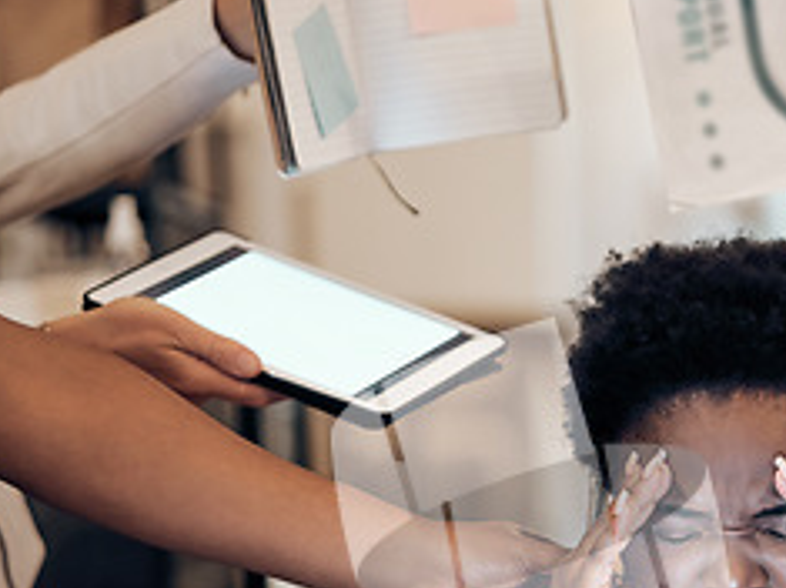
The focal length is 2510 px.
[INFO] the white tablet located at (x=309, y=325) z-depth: 133 cm.
